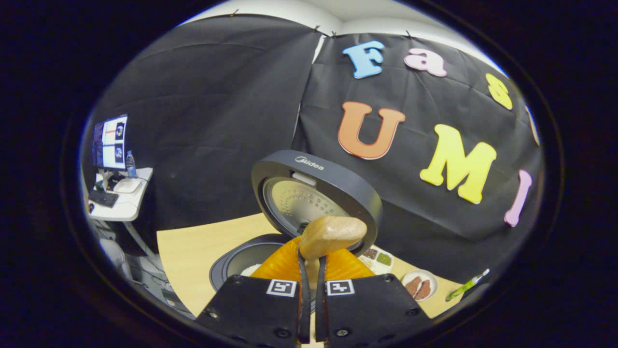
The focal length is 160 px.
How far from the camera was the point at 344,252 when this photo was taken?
0.110 m

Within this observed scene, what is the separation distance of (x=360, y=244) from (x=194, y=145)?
98.9 cm

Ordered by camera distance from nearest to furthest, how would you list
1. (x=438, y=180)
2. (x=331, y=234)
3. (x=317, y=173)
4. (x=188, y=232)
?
(x=331, y=234) < (x=317, y=173) < (x=188, y=232) < (x=438, y=180)

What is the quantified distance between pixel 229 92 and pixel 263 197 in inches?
32.79

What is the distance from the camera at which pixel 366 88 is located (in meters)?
0.645

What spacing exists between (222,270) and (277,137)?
822 millimetres

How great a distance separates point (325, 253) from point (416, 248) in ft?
2.583

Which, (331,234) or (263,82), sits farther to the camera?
(263,82)

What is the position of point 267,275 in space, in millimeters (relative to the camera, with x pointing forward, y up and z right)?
(77, -71, -27)

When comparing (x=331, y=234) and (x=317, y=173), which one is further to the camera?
(x=317, y=173)

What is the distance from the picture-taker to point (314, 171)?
6.73 inches

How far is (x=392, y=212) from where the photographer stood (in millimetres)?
660

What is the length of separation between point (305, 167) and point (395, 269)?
0.624m

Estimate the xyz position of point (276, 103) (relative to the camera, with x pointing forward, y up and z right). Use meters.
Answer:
(0.778, 0.472, -0.187)

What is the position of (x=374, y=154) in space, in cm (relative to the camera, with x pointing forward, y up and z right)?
(69.3, 12.1, 31.2)

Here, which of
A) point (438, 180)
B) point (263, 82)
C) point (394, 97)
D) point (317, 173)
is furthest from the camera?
point (263, 82)

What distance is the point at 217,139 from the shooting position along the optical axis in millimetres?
790

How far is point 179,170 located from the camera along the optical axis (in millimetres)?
721

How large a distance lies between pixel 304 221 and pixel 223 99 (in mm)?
892

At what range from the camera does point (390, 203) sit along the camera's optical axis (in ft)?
2.180

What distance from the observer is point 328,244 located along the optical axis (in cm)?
8.9

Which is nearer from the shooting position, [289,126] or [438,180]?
[438,180]

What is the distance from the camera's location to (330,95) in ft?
2.558
